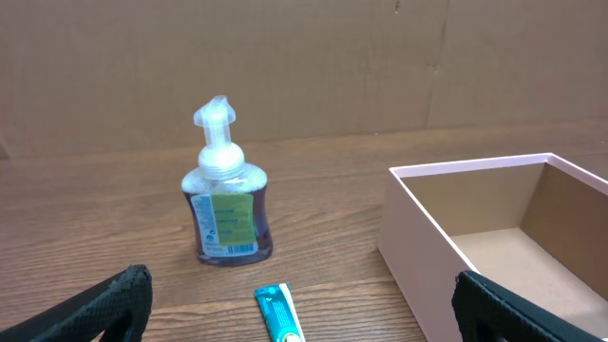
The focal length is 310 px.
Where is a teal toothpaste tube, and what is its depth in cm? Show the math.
Position in the image: (273, 295)
Endpoints: (265, 320), (295, 310)
Apparent size = √((295 - 265)² + (320 - 310)²) = 32 px
Actual size ≈ 2.7 cm
Depth = focal length × actual size / apparent size = 310 × 2.7 / 32 = 26.2 cm
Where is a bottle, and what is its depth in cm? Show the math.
Position in the image: (224, 184)
Endpoints: (183, 191), (264, 172)
Apparent size = √((264 - 183)² + (191 - 172)²) = 83 px
Actual size ≈ 7.7 cm
Depth = focal length × actual size / apparent size = 310 × 7.7 / 83 = 28.8 cm
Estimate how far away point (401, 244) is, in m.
0.288
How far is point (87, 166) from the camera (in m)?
0.532
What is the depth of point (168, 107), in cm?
55.8
